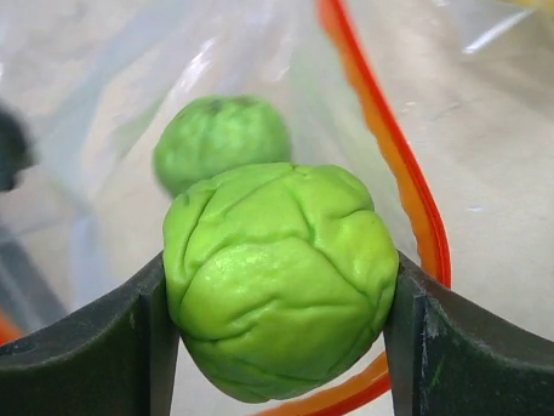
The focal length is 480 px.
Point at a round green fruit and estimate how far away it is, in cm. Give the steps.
Location: (281, 256)
Opposite edges: (174, 322), (386, 228)
Apparent size = √((386 - 174)² + (322 - 228)²) = 232 px
Real size ≈ 5.8 cm
Distance from the camera = focal length × real size / apparent size = 480 × 5.8 / 232 = 12.0 cm
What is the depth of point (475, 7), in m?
0.280
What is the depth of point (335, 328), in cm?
11.3
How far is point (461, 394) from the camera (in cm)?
8.1
